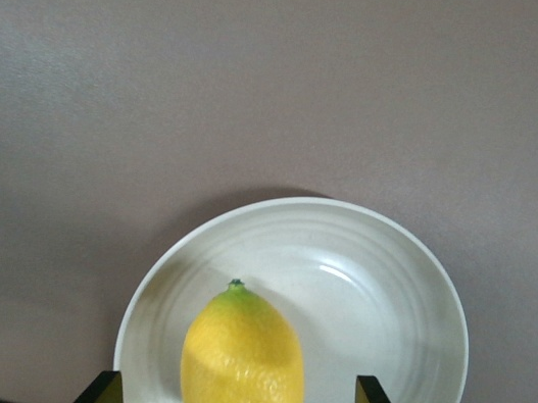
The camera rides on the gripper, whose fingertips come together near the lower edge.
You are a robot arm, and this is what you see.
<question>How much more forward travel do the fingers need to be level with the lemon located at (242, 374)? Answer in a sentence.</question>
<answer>Only counting the approach direction, the lemon located at (242, 374) is forward of the fingertip plane by 0.013 m.</answer>
